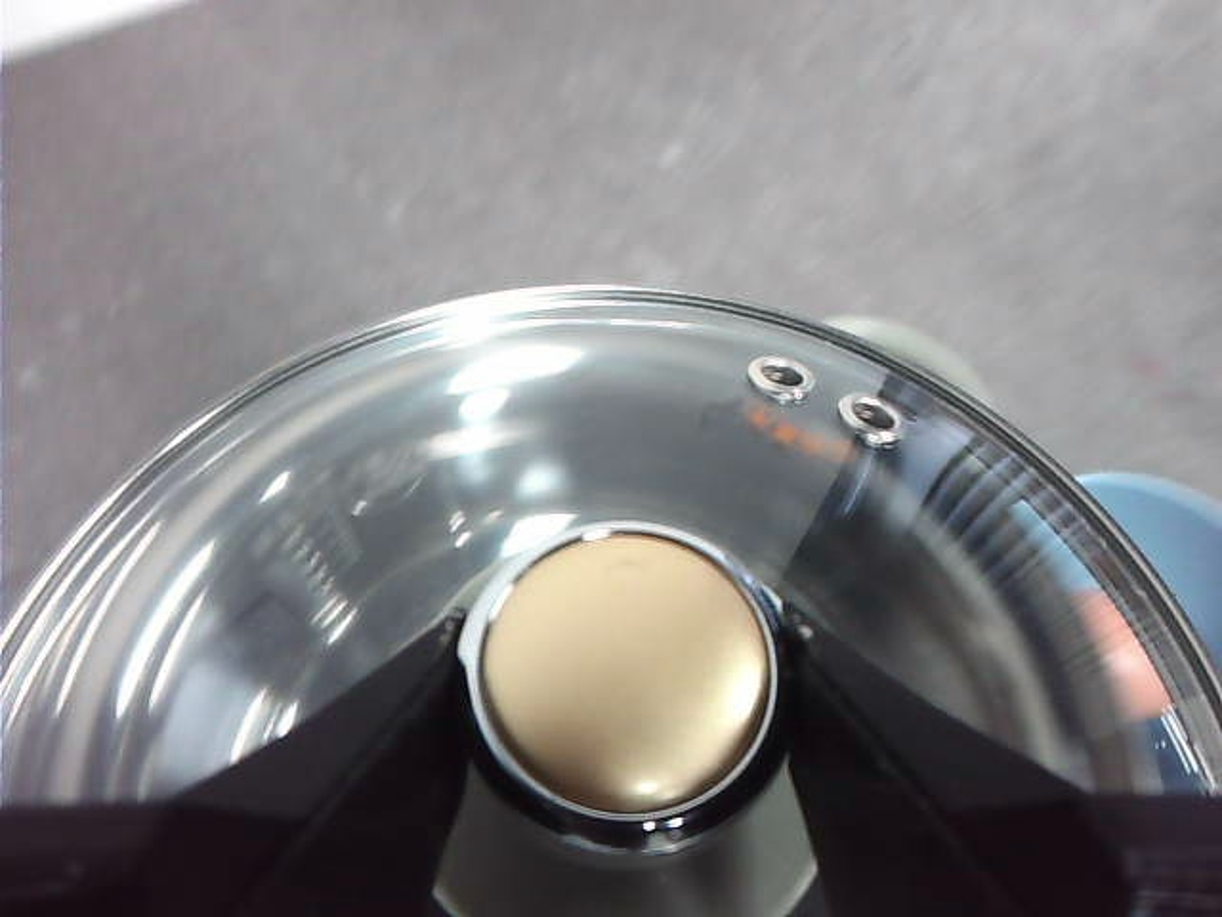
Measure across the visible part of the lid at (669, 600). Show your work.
Actual size ~ 21.5 cm
Opposite edges: (25, 600), (1171, 600)
Size in pixels = 1171 - 25 = 1146 px
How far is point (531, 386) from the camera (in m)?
0.208
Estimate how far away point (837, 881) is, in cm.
10.2
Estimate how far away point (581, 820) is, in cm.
9.6
